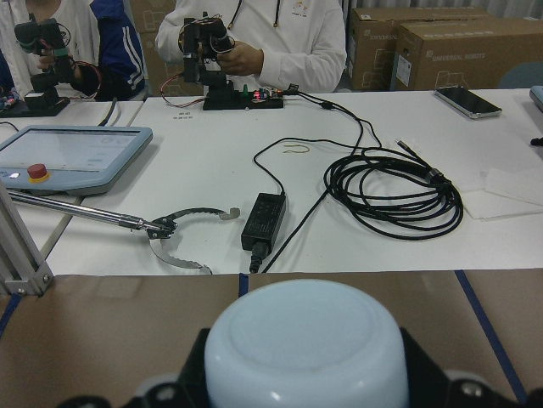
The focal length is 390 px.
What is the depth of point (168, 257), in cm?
55.0
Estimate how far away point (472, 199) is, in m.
0.657
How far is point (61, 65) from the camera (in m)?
0.939
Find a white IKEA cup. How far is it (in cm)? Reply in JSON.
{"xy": [304, 343], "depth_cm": 11.1}
